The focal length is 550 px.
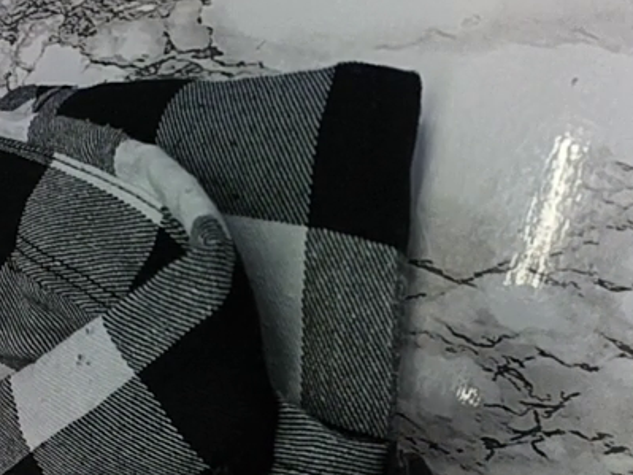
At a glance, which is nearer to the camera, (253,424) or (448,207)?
(253,424)

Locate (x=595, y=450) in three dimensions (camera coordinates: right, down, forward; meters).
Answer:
(0.068, 0.052, 0.114)

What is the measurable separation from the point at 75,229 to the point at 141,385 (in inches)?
1.65

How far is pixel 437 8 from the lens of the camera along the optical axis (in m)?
0.146

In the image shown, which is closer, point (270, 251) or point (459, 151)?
point (270, 251)

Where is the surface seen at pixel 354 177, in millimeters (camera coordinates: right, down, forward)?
(8, -12, 110)

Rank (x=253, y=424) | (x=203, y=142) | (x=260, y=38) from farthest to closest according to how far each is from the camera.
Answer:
1. (x=260, y=38)
2. (x=203, y=142)
3. (x=253, y=424)

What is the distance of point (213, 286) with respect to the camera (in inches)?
3.91

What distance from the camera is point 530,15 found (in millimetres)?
136

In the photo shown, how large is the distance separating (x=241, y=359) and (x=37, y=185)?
71mm

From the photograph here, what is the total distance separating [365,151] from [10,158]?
3.76 inches

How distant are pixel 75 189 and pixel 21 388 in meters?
0.049

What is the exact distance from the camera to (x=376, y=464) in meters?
0.102

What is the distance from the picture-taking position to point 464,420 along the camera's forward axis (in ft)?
0.416

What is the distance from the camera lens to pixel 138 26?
0.184 metres

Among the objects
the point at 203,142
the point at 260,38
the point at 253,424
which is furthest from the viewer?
the point at 260,38

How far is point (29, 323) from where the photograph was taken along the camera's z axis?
0.117 meters

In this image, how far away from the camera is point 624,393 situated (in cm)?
11.4

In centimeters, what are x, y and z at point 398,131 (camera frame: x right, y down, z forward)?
(1.8, -2.3, 11.4)

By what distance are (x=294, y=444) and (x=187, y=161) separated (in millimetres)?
65

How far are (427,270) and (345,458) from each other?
0.177 feet

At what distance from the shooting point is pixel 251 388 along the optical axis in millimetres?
100

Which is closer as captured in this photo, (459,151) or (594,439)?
(594,439)
